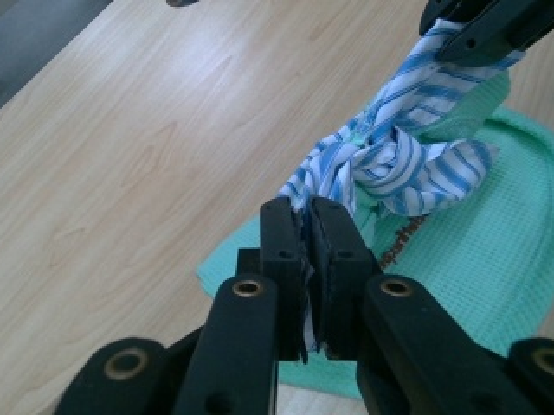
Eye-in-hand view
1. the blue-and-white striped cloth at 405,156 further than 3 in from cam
yes
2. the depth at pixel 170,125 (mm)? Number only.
274
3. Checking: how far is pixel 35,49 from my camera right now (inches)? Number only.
53
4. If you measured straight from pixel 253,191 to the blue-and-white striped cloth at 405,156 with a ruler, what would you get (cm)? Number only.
11
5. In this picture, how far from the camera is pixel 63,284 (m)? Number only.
0.23
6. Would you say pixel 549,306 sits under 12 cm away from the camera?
no
